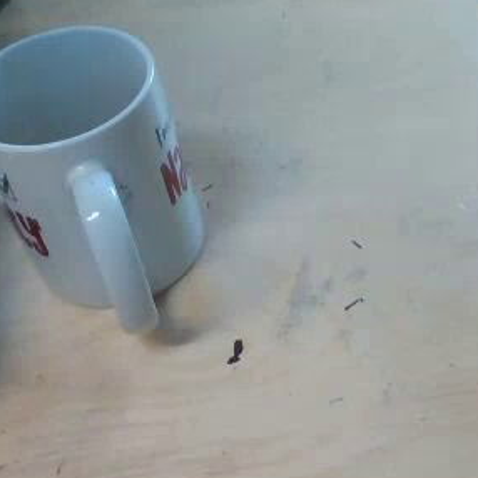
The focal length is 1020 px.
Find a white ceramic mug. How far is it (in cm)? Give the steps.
Location: (91, 164)
Endpoints: (12, 219), (177, 141)
Size in pixels = √((177 − 12)² + (219 − 141)²) = 183 px
Physical size ≈ 7.6 cm
Distance from the camera = focal length × physical size ÷ size in pixels = 1020 × 7.6 ÷ 183 = 42.4 cm
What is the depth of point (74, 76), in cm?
45.4
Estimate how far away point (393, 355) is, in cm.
43.0
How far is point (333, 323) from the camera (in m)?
0.45
